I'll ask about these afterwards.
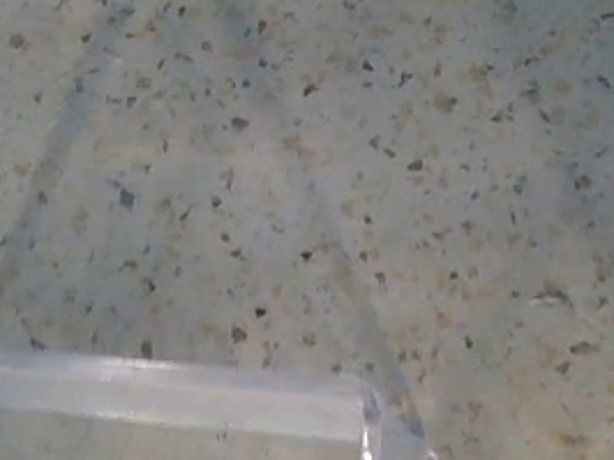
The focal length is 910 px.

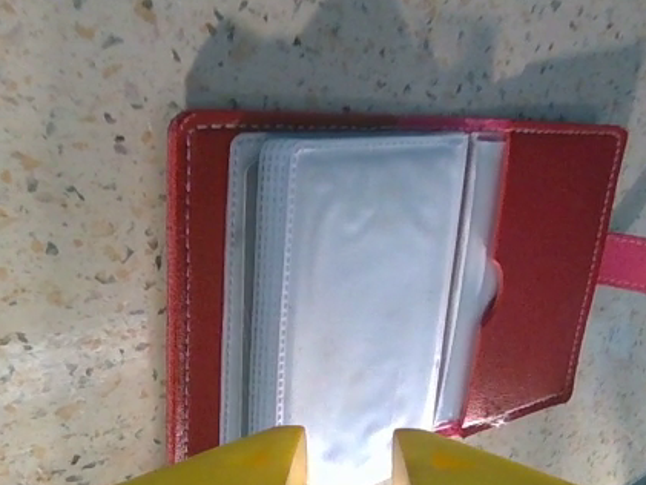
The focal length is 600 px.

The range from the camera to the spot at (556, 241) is 19.4 cm.
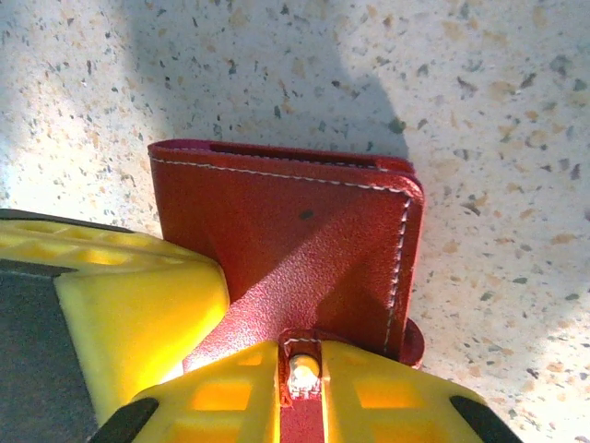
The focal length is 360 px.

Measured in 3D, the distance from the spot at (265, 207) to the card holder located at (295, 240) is 1.1 cm.
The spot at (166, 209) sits 10.0 cm from the camera.
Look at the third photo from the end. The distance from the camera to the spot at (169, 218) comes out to 18.4 cm.
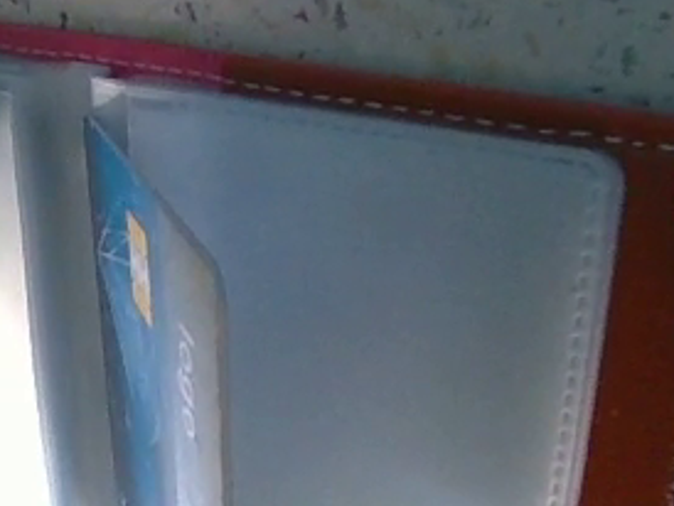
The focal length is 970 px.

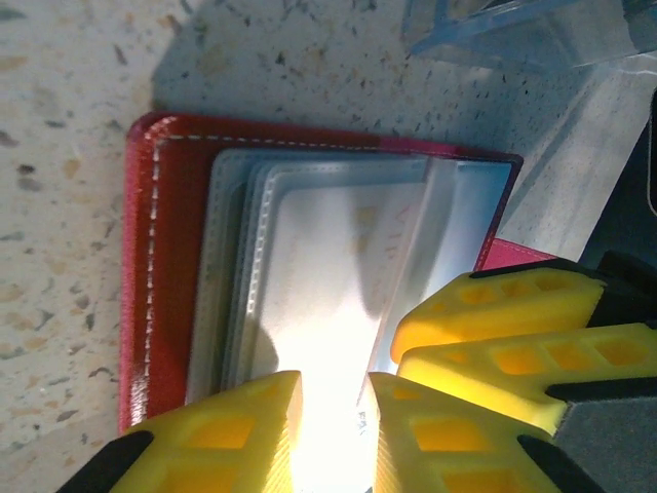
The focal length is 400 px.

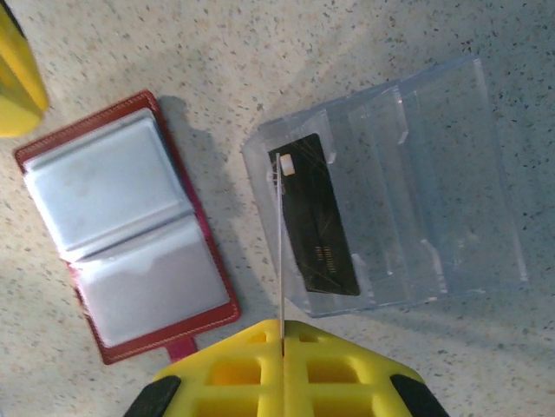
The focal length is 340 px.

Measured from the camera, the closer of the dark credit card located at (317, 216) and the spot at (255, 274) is the dark credit card located at (317, 216).
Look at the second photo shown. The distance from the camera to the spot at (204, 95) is 11.9 cm.
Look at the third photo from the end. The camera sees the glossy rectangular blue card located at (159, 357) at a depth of 10.9 cm.
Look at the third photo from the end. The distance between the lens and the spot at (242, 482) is 12.1 cm.
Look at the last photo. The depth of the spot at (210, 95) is 21.3 cm.
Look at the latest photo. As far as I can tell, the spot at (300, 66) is 20.6 cm from the camera.
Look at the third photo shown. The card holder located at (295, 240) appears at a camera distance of 8.5 cm.
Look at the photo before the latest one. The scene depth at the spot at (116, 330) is 6.9 cm.
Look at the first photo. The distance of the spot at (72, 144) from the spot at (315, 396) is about 7.2 cm.
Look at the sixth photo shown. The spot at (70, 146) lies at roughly 21.6 cm from the camera.
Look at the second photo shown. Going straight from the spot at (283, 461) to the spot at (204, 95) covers 7.3 cm.
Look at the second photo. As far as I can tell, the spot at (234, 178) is 11.9 cm from the camera.
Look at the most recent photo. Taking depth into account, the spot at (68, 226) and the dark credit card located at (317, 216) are 16.2 cm apart.
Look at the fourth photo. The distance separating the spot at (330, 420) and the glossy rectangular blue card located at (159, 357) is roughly 2.1 cm.
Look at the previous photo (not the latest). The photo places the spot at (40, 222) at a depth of 5.4 cm.
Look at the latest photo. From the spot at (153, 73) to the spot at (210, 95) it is 4.0 cm.
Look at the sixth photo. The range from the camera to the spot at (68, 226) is 21.8 cm.
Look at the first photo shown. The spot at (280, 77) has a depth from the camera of 17.9 cm.
